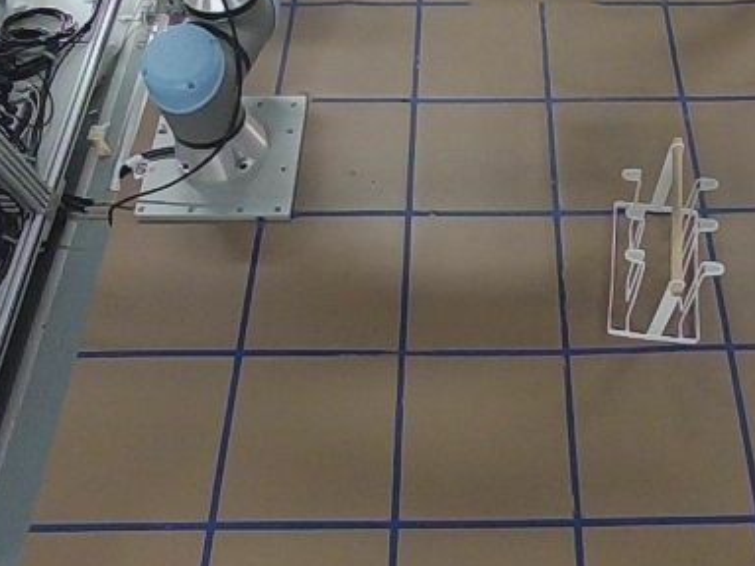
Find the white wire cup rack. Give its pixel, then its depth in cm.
(655, 272), 111.8 cm
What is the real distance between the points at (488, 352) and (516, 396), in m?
0.075
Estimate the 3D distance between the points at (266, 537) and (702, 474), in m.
0.581
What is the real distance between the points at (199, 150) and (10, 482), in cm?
117.8
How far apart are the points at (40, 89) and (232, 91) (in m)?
1.436
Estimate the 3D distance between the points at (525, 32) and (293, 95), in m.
0.449
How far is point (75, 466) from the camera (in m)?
0.981
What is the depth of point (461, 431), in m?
1.005
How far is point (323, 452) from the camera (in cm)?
99.1
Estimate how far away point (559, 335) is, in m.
1.071
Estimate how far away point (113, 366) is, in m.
1.055
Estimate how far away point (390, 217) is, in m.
1.178
